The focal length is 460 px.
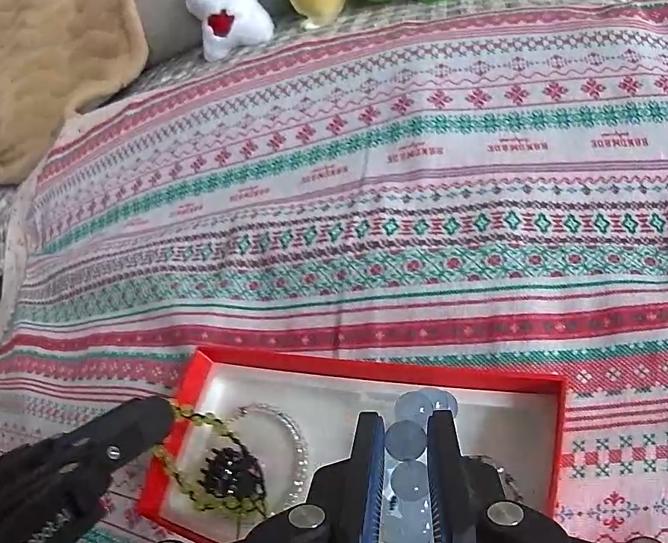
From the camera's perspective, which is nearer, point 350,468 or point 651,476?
point 350,468

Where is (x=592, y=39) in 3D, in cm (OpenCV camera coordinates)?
(20.0, -19.7, 29.7)

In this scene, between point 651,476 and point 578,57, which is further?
point 578,57

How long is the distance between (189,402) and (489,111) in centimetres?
28.0

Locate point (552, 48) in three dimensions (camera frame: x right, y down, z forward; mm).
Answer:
(168, -186, 311)

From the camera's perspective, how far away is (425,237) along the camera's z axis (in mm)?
268

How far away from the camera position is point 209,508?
19.1 centimetres

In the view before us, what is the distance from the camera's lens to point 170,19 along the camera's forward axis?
66.2cm

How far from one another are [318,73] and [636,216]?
0.300m

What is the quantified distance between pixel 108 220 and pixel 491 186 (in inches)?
16.25

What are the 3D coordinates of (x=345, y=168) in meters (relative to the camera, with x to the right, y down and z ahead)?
(0.007, -0.078, 0.345)

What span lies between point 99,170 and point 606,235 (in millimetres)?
555

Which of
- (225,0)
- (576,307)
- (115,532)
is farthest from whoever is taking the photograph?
(225,0)

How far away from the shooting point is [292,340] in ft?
0.917

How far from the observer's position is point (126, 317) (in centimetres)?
35.4

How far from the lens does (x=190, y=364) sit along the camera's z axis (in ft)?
0.762

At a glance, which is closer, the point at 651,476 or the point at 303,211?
the point at 651,476

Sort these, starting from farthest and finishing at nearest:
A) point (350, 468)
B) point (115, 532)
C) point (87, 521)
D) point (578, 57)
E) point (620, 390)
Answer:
point (578, 57)
point (115, 532)
point (620, 390)
point (87, 521)
point (350, 468)

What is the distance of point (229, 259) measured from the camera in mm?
327

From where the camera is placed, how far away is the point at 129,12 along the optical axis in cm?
64.9

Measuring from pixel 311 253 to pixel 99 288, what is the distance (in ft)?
0.730

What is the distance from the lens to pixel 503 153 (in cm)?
29.3

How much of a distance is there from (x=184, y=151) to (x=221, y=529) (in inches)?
14.58
